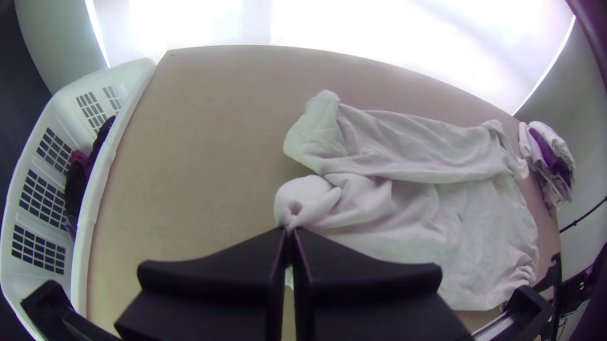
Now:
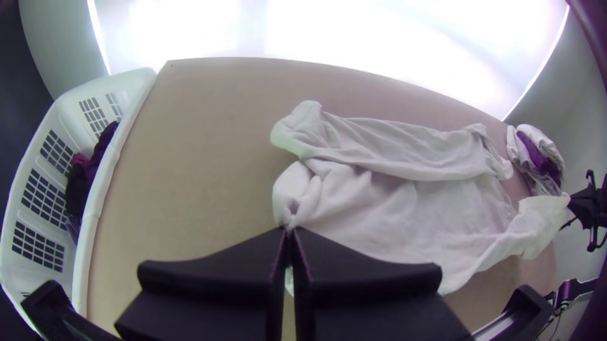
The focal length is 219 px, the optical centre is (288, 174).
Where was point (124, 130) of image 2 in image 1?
[120, 127]
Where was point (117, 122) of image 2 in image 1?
[114, 117]
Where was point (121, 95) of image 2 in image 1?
[119, 88]
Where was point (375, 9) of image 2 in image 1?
out of view
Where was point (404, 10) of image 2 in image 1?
out of view
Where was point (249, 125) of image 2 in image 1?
[257, 118]
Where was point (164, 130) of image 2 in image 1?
[163, 125]
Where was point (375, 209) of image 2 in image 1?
[396, 212]
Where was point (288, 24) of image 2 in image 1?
[296, 11]
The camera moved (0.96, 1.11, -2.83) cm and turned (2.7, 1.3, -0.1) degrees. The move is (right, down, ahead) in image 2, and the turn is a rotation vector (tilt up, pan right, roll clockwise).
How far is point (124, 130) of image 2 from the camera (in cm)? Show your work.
Same point in image 1: (120, 127)
Lens distortion: too large to triangulate
Estimated depth ≈ 27.0 cm
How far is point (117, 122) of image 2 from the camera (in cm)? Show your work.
Same point in image 1: (114, 117)
Lens distortion: too large to triangulate
Estimated depth ≈ 41.8 cm
